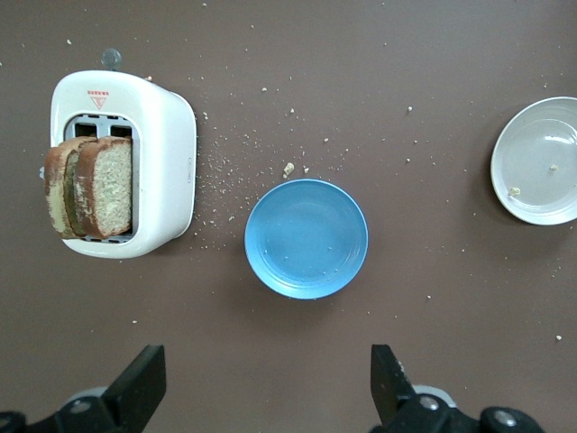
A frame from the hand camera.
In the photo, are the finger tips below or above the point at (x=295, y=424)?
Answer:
Above
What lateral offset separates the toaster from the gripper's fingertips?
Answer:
8.4 in to the left
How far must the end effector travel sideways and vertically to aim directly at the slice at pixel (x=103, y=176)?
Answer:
7.2 in to the left and 3.6 in up
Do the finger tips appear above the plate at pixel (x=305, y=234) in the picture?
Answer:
No
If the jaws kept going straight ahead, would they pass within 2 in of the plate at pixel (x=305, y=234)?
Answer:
Yes
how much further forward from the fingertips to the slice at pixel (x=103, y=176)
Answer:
About 7.8 in
